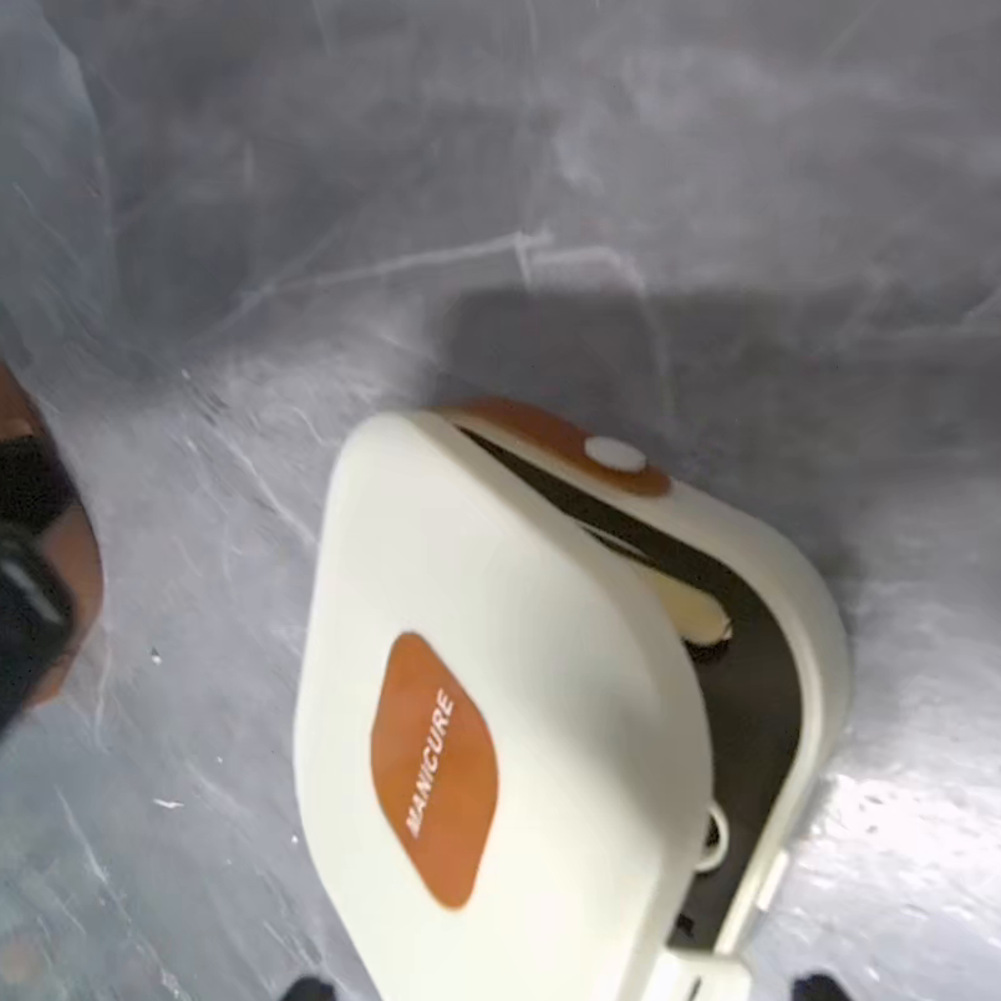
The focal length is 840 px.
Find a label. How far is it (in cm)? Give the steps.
Position in the image: (430, 743)
Edge pixels: (433, 651), (433, 895)
Apparent span = 895 − 651 = 244 px
Physical span ≈ 3.9 cm
Depth = focal length × physical span / apparent span = 840 × 3.9 / 244 = 13.4 cm
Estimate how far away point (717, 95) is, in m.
0.141
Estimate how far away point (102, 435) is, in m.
0.270
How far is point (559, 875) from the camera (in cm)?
11.8
